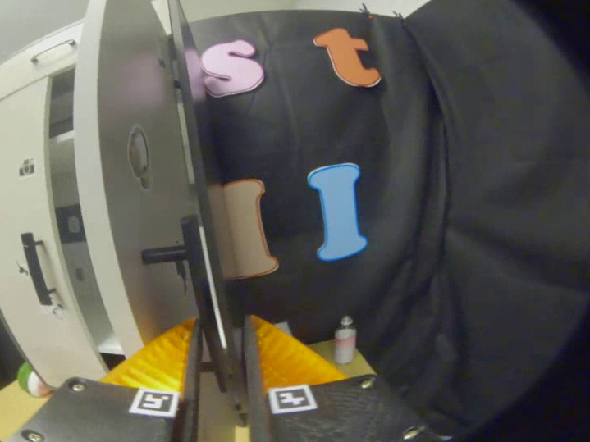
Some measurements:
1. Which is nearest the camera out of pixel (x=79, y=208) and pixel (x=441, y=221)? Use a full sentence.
Depth-wise, of pixel (x=79, y=208) and pixel (x=441, y=221), the nearer is pixel (x=79, y=208).
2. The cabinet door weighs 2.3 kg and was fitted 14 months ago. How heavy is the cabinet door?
The cabinet door weighs 2.3 kg.
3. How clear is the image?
Slightly soft, with wide-angle distortion
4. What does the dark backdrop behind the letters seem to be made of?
It looks like draped black fabric.
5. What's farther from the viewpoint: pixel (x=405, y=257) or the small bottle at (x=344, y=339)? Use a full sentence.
Of pixel (x=405, y=257) and the small bottle at (x=344, y=339), the more remote from the camera is pixel (x=405, y=257).
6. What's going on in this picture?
A gripper with orange-yellow pads is close to an open cabinet door, with a dark cloth behind it decorated with colourful letters.
